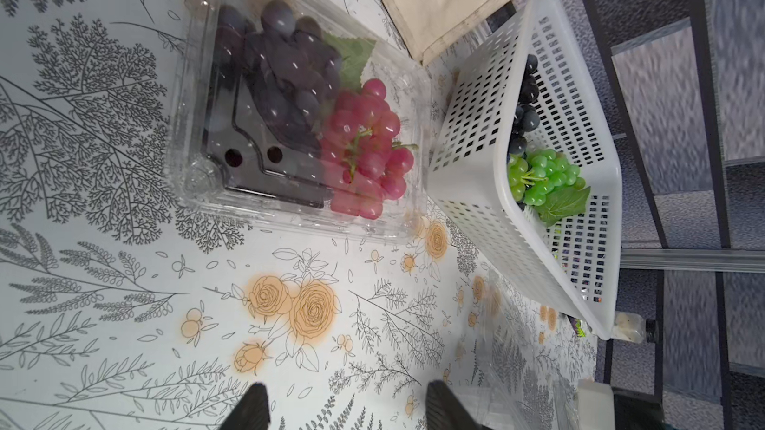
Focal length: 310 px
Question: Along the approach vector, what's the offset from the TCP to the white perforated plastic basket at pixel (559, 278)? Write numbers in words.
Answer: eighteen centimetres

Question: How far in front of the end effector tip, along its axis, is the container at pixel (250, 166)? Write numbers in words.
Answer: nine centimetres

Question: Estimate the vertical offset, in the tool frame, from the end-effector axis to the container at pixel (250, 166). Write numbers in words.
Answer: four centimetres up

